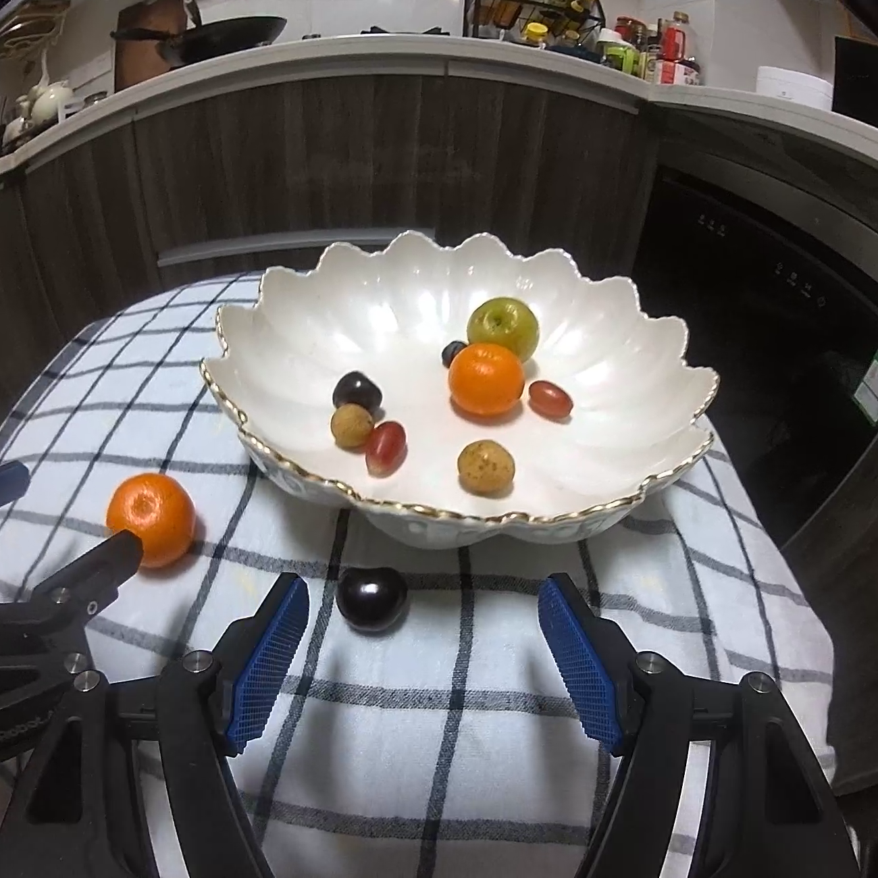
- distance between the dark cherry at (x=370, y=596) and the green fruit at (x=502, y=321): 183 mm.
- the dark cherry at (x=370, y=596) width (real): 28 mm.
- nearest pick (the dark cherry at (x=370, y=596), the white scalloped bowl): The dark cherry.
- the green fruit at (x=502, y=321) observed depth: 247 mm.
